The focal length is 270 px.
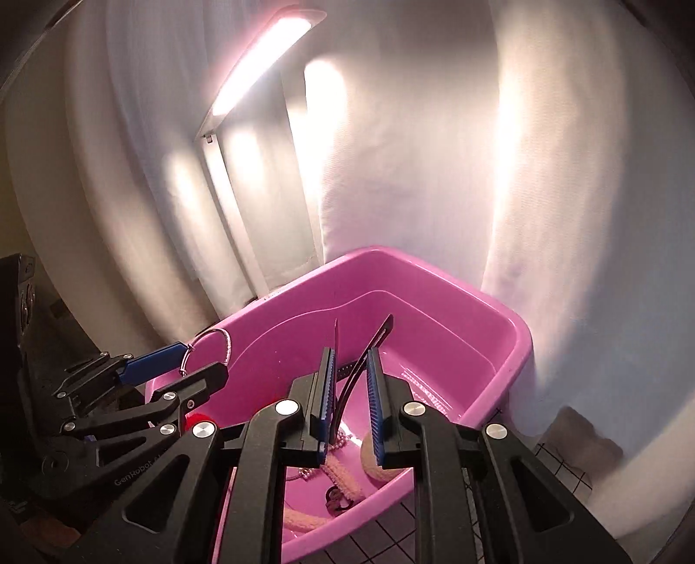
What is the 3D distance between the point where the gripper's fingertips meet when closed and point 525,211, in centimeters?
17.6

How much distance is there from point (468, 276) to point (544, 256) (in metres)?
0.140

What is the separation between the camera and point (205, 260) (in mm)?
443

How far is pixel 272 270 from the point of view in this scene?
0.565 metres

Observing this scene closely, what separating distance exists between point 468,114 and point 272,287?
51.6 cm

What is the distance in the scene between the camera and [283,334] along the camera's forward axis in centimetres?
34.3

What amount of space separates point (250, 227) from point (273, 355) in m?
0.268

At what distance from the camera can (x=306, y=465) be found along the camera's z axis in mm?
64

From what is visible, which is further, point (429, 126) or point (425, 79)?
point (429, 126)

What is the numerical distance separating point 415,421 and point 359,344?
1.197 ft

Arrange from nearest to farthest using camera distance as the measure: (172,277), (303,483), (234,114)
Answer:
(303,483) → (234,114) → (172,277)

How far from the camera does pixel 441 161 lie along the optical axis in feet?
0.819

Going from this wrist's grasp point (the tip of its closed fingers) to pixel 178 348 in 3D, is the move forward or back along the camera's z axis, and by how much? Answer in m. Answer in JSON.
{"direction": "forward", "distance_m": 0.036}

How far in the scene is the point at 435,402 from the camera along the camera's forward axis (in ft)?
1.169

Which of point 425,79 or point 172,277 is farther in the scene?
point 172,277

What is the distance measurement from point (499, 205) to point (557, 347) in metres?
0.137

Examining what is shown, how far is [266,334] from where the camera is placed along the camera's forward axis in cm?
32.6

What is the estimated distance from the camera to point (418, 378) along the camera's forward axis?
393mm

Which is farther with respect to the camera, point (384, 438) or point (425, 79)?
point (425, 79)

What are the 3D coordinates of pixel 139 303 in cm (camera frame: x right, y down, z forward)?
(-42.0, 1.9, 41.0)

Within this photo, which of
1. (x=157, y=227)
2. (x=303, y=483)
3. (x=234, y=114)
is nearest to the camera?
(x=303, y=483)

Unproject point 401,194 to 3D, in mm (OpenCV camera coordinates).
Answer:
(61, -120, 301)

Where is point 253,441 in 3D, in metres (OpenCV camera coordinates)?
(-0.026, 0.040, 0.062)

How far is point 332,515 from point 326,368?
11.41 inches

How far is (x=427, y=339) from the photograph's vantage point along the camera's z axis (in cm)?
35.1

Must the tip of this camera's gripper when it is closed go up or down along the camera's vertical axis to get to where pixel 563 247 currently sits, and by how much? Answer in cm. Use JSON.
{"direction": "up", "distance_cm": 6.9}

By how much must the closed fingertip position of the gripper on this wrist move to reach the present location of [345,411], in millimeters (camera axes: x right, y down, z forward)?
(-7, 138, 243)
